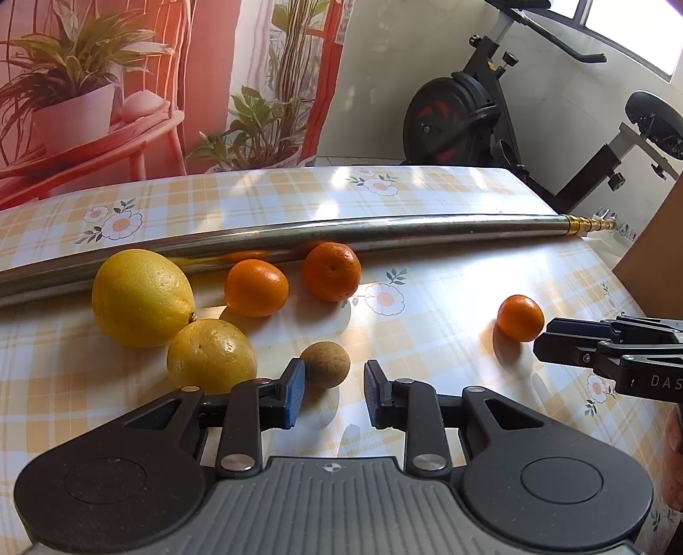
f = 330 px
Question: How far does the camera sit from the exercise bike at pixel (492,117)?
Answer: The exercise bike at pixel (492,117) sits about 90.2 centimeters away.

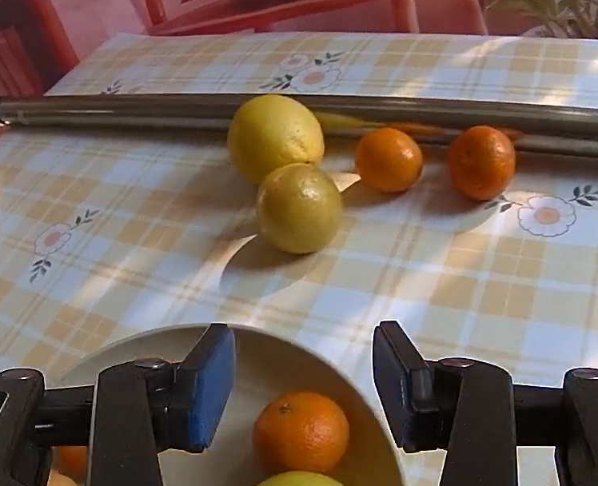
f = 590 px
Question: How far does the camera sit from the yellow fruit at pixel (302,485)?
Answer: The yellow fruit at pixel (302,485) sits about 19.1 centimeters away.

